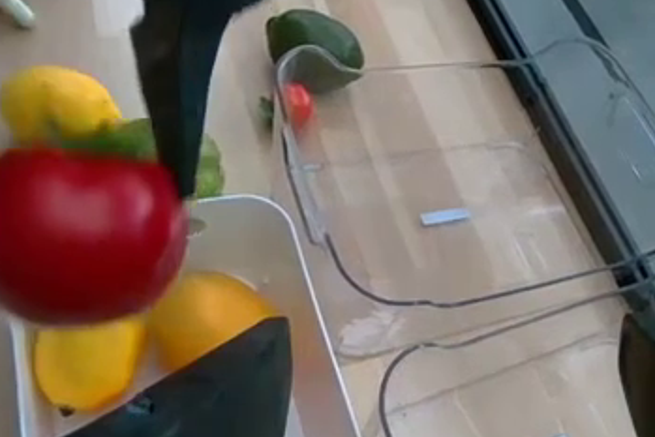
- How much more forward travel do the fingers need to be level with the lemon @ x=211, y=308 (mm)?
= 184
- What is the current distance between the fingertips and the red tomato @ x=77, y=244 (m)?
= 0.123
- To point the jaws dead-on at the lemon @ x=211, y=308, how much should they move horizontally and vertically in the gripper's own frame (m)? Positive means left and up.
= [+0.103, -0.082]
